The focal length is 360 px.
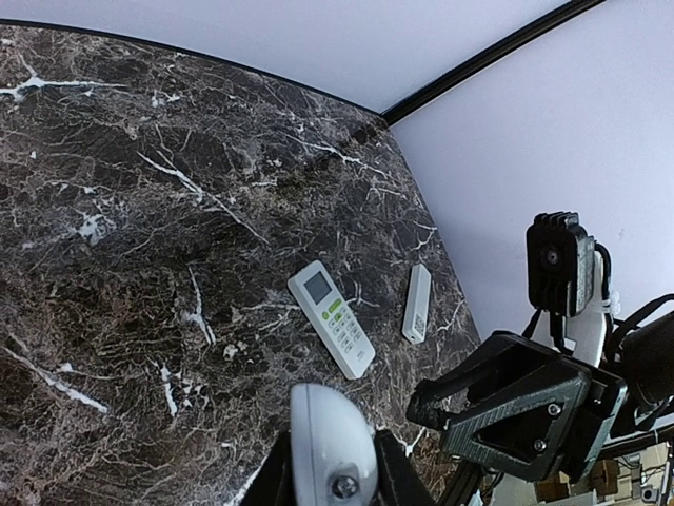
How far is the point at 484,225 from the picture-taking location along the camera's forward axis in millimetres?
799

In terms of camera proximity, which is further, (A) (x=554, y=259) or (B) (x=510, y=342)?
(B) (x=510, y=342)

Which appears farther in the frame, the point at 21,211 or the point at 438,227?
the point at 438,227

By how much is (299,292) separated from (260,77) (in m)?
0.343

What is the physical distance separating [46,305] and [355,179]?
49.3cm

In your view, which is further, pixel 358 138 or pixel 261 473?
pixel 358 138

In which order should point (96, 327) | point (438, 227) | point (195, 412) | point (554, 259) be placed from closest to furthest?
point (554, 259) < point (96, 327) < point (195, 412) < point (438, 227)

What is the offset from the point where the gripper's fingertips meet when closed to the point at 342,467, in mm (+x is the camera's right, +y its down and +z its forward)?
(0, -12, -29)

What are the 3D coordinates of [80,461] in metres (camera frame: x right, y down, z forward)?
(-0.166, 0.139, 0.176)

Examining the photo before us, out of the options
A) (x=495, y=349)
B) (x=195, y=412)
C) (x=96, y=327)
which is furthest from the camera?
(x=195, y=412)

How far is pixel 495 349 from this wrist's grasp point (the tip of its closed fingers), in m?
0.132

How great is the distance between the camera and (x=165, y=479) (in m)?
0.214

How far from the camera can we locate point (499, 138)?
2.471ft

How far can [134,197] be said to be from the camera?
0.941 ft

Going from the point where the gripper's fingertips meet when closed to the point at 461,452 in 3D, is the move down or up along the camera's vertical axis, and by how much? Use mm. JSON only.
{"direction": "down", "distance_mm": 33}

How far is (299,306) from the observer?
1.281 feet

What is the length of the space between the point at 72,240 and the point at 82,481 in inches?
6.95

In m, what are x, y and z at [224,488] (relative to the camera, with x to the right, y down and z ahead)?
(-0.084, 0.190, 0.244)

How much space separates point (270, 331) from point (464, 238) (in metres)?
0.633

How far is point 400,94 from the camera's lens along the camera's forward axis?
2.697 feet

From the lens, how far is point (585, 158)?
63.6 centimetres

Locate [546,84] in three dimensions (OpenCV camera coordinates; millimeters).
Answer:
(501, -389, 663)

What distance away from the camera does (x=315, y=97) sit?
610mm

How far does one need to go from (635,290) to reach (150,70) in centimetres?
95.8

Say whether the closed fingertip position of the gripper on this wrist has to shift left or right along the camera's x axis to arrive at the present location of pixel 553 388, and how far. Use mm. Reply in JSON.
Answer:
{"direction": "right", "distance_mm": 104}

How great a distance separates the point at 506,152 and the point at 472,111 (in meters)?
0.132

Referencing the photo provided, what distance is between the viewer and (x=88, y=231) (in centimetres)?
24.5
